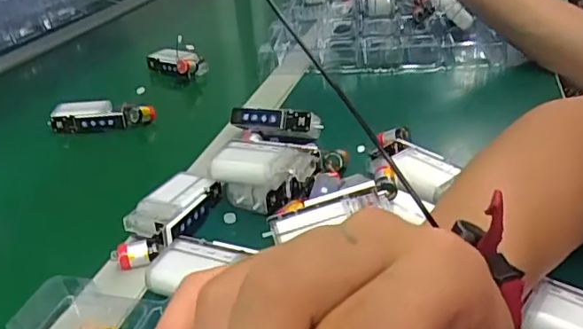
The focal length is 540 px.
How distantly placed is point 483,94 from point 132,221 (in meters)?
0.429

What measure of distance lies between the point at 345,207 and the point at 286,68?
330mm

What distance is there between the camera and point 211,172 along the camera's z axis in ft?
1.368

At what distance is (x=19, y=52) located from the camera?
97.0 cm

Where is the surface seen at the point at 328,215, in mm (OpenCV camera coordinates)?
(24, 33, 350)

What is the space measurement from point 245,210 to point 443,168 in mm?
153

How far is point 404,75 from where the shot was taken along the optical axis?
62.3cm

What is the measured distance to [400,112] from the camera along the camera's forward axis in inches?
24.29

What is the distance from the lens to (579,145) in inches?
12.08

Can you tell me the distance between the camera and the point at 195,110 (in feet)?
2.420

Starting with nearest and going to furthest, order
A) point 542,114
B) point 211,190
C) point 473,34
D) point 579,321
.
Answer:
1. point 579,321
2. point 542,114
3. point 211,190
4. point 473,34

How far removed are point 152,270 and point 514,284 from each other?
21.8 cm

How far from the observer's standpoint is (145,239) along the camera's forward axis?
0.368m

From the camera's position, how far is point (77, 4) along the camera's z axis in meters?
1.069

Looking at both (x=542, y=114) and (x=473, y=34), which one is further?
(x=473, y=34)

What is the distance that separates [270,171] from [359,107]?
10.26 inches

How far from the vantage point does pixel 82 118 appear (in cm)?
57.8

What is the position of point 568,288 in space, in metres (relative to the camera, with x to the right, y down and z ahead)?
(0.149, 0.067, 0.293)

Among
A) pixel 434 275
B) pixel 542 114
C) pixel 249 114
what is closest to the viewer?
pixel 434 275

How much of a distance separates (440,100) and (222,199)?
31.2cm

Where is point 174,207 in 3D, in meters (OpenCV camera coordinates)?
(-0.084, 0.031, 0.390)

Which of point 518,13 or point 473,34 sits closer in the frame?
point 518,13

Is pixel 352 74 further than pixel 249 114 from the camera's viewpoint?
Yes
